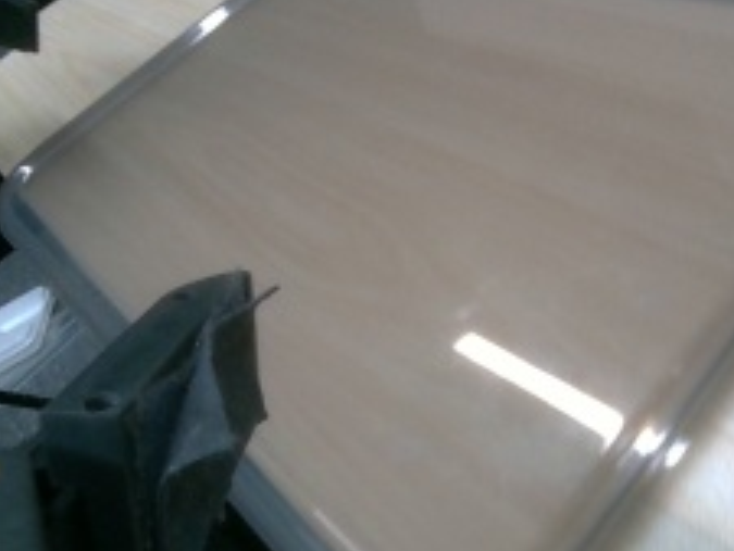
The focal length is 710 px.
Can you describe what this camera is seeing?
A glossy, clear-edged surface with a pale wood tone fills most of the view, with a bright light reflecting off it. A dark, worn-looking gripper finger reaches in from the lower left, and a whitish object is partly visible at the left edge. The picture is somewhat blurry.

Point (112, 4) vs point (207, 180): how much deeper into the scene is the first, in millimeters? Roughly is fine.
162 mm

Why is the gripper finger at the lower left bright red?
It isn't red; it's dark grey.

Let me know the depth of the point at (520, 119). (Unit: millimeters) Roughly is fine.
232 mm

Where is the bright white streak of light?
It is reflected on the shiny, wood-toned surface, near the lower right.

